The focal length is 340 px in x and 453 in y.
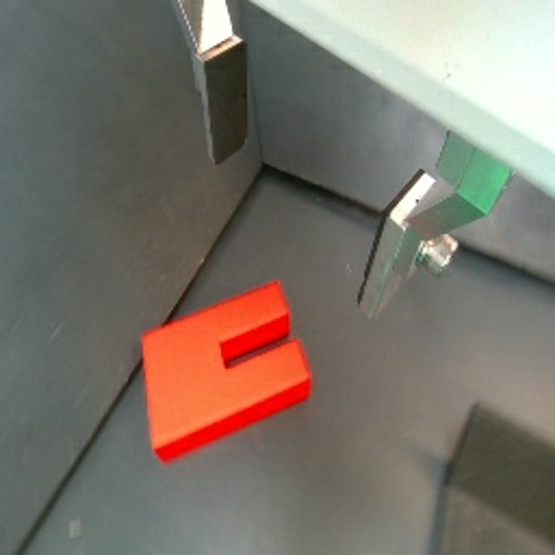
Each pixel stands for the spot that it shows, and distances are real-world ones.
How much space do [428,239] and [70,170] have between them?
221mm

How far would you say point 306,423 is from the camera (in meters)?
0.22

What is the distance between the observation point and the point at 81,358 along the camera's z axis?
21.8 cm

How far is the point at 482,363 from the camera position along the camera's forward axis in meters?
0.24

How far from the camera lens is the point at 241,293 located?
0.901 feet

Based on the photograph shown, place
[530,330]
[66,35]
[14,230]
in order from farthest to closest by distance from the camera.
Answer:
[530,330] → [66,35] → [14,230]

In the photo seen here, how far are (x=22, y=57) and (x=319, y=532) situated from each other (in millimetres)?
284

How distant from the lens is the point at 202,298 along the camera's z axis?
274 mm

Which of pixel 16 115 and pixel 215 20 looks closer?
pixel 215 20

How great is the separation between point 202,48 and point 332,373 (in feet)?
0.57

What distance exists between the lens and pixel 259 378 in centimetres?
21.7

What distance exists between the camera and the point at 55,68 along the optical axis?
22.3 cm

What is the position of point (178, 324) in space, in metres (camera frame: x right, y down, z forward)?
(-0.065, 0.024, 0.240)

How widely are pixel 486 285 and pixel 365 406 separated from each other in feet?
0.43

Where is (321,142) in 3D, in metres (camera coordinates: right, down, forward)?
(0.047, -0.096, 0.314)

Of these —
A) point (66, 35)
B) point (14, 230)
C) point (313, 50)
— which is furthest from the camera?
point (313, 50)

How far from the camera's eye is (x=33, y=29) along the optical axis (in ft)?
0.71

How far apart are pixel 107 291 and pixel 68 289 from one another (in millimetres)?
24

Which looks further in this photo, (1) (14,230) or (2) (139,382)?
(2) (139,382)

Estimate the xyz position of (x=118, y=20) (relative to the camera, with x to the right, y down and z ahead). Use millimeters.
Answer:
(-115, -146, 253)

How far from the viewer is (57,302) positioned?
0.697 ft

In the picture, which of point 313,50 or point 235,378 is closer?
point 235,378

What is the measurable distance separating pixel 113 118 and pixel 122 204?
48 mm
